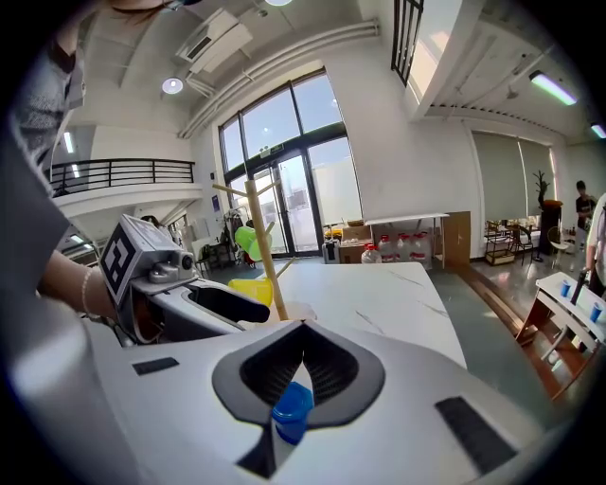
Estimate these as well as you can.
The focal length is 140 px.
estimated depth of the spot at (366, 303) = 0.3 meters
larger camera distance the spot at (386, 209) or the spot at (432, 235) = the spot at (386, 209)
the spot at (290, 290) vs the spot at (257, 239) farther = the spot at (290, 290)
the spot at (338, 178) depth from viewpoint = 2.7 meters
